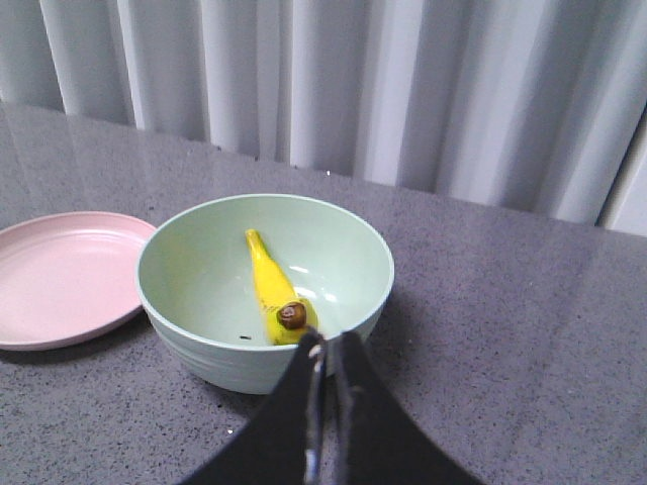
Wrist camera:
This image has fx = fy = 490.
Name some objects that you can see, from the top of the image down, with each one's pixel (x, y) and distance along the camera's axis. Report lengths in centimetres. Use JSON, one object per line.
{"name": "pink plate", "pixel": [67, 279], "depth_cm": 48.4}
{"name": "light green bowl", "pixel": [195, 287], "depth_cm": 43.1}
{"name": "yellow banana", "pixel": [287, 315], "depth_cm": 30.1}

